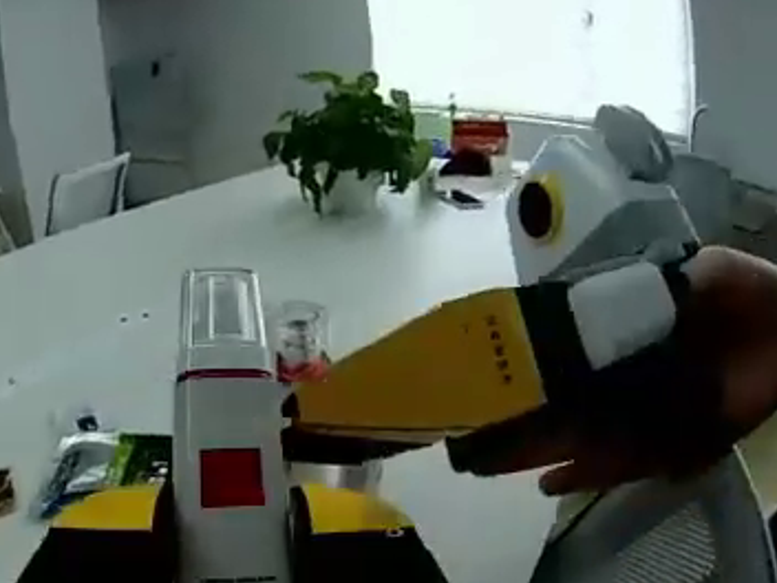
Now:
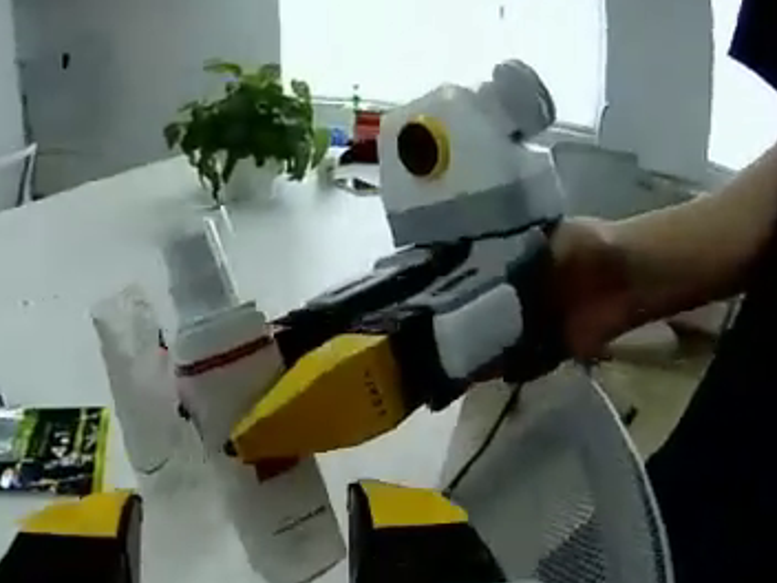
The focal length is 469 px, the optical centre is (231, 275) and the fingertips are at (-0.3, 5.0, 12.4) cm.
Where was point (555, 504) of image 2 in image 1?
[667, 561]
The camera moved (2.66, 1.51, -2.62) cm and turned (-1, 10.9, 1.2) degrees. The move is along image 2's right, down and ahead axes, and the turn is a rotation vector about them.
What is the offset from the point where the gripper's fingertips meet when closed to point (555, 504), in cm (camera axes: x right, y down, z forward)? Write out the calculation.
Match in image 1: (667, 561)
Lens distortion: too large to triangulate
Depth by eye ≈ 20.8 cm
Right of the camera ≈ 19.6 cm
Down from the camera ≈ 13.9 cm
From the fingertips = (right, down, depth) - fingertips = (19.6, 13.9, 20.8) - (-0.3, 5.0, 12.4) = (19.9, 8.9, 8.4) cm
Between the fingers? no
